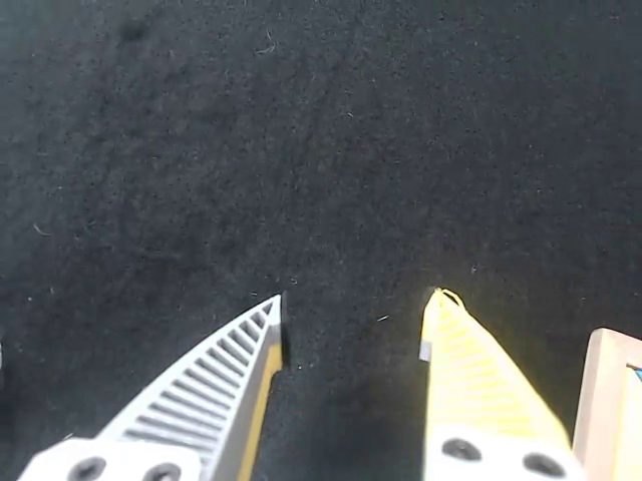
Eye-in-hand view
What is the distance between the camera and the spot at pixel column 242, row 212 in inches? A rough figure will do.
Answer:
~7 inches
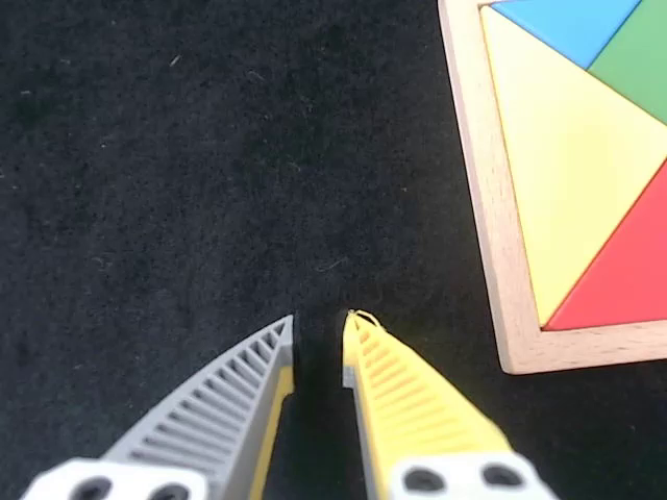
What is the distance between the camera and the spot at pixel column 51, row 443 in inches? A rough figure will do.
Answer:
~5 inches
